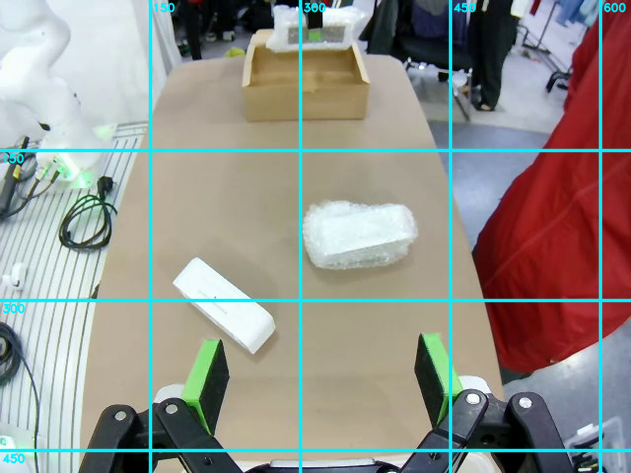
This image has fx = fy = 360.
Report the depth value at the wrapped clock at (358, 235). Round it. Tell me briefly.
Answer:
It's 0.46m away.
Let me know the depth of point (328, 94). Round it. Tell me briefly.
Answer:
About 0.65m.
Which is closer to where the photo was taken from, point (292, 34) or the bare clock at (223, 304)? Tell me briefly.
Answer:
It's the bare clock at (223, 304).
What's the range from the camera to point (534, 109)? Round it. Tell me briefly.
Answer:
The depth is 2.28m.
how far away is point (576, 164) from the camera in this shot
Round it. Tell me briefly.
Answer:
Roughly 0.41m from the viewpoint.
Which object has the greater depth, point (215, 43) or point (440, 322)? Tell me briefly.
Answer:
Point (215, 43).
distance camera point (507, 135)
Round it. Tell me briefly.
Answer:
2.08m, roughly.
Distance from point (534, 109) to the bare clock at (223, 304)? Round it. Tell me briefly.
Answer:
2.82m
